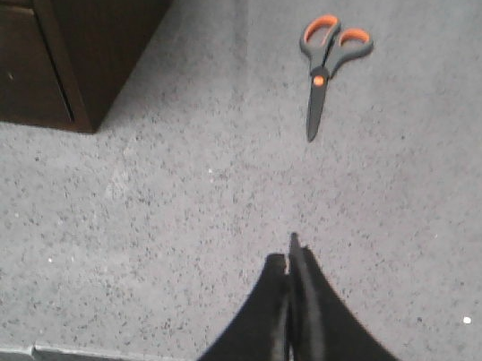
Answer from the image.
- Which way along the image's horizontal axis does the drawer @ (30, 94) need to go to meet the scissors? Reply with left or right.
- Right
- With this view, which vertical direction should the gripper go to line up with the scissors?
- Up
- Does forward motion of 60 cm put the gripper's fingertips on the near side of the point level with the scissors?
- No
